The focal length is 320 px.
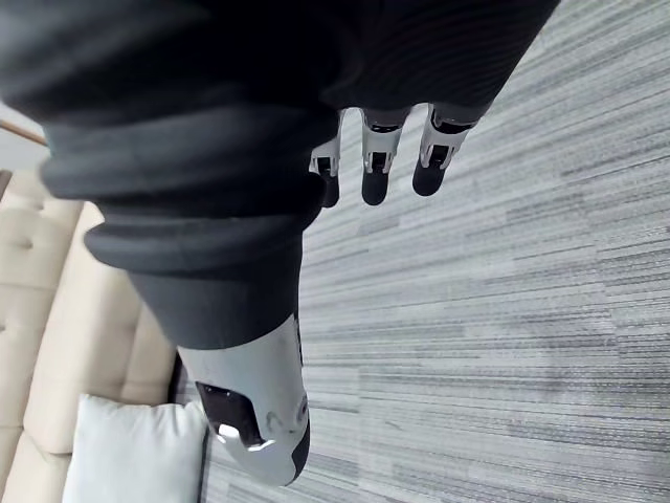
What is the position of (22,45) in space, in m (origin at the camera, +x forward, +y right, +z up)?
(0.042, -0.042, 0.030)

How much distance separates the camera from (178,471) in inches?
38.17

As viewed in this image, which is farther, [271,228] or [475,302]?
[475,302]

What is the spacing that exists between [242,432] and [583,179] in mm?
673

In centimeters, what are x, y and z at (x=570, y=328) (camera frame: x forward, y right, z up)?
(49.6, 38.3, -10.2)

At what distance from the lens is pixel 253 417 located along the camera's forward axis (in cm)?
7.2

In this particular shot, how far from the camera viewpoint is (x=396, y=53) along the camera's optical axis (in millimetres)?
62

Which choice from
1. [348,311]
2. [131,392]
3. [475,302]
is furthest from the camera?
[131,392]

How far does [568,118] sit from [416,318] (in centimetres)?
46.7

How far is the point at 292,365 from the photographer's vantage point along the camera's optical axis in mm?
76

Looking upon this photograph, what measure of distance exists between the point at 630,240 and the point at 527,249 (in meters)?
0.138

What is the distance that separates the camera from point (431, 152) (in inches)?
5.95

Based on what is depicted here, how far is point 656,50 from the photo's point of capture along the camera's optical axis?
0.509 metres

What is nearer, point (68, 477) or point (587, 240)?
point (587, 240)

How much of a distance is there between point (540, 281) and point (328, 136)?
60.3 centimetres

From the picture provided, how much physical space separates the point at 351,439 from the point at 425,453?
17.5cm

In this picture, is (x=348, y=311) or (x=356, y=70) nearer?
(x=356, y=70)

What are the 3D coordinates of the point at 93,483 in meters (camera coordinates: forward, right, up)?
(0.883, -0.664, -0.625)

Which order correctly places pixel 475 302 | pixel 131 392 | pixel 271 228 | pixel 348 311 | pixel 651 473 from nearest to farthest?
pixel 271 228, pixel 651 473, pixel 475 302, pixel 348 311, pixel 131 392

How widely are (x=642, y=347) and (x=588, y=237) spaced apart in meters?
0.177

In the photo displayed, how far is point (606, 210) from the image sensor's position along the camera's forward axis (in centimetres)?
50.3

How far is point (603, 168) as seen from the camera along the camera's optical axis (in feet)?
1.704

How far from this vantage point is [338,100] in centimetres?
6.2
